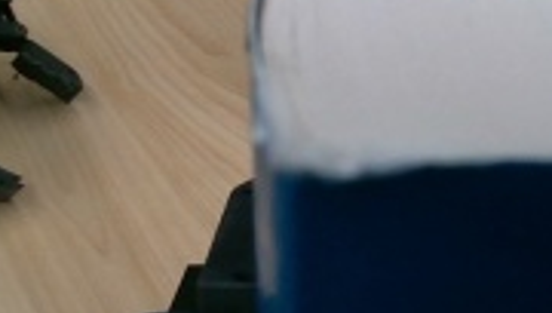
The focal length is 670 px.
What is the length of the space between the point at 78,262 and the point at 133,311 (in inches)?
1.69

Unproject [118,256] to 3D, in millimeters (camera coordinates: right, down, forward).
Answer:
(-81, 52, 354)

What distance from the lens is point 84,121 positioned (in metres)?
0.42

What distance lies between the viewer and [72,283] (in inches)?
13.55

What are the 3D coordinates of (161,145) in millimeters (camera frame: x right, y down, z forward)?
(-67, -6, 402)

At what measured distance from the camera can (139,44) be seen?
0.46 metres

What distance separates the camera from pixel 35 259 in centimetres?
35.4

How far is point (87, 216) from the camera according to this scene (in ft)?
1.22

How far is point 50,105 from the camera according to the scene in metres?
0.42

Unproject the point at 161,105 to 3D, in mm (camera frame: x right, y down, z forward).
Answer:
(-70, -31, 423)

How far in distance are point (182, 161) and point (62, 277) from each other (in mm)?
93

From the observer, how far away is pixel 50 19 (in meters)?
0.48

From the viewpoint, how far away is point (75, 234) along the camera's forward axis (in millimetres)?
363

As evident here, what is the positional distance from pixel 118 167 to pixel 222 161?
0.06 m

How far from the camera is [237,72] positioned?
1.451ft
